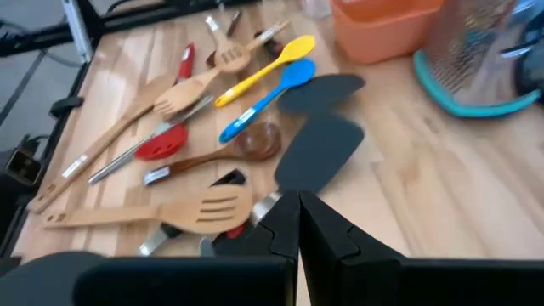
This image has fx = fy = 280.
the slotted wooden spatula at pixel (196, 208) L/R of the gripper: left
the black turner at pixel (319, 153) distance (gripper tips): 243 mm
the yellow spoon at pixel (272, 63) distance (gripper tips): 397 mm
forward end effector travel left to the slotted wooden spatula at pixel (196, 208): 175 mm
